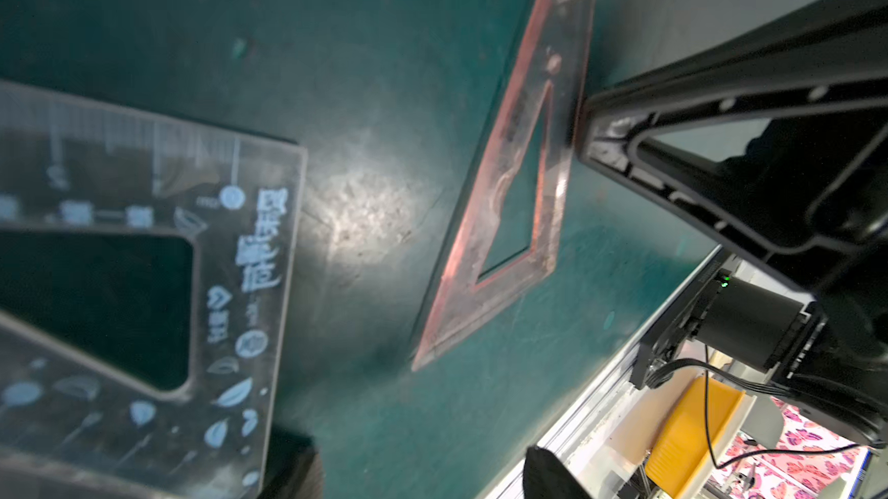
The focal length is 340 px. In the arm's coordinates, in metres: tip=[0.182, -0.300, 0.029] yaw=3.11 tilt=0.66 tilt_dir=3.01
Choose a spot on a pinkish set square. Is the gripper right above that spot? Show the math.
Pinkish set square: at (501, 216)
Where the gripper would land: (386, 419)
Offset right in the image ≈ 0.042 m
Offset up in the image ≈ 0.054 m
Image right, in the arm's axes = (cos(yaw), sin(yaw)) = (cos(3.11), sin(3.11)) = (-1.000, 0.032)
Image up, in the arm's axes = (-sin(yaw), cos(yaw)) = (-0.032, -1.000)
Move = offset right × image right + offset up × image up = 0.042 × (-1.000, 0.032) + 0.054 × (-0.032, -1.000) = (-0.044, -0.053) m
Target = tip + move = (0.182, -0.300) + (-0.044, -0.053) = (0.138, -0.353) m
Distance to move = √((-0.044)² + (-0.053)²) = 0.069 m
Lined up (within 0.02 m)? 0.069 ≥ 0.02, so no
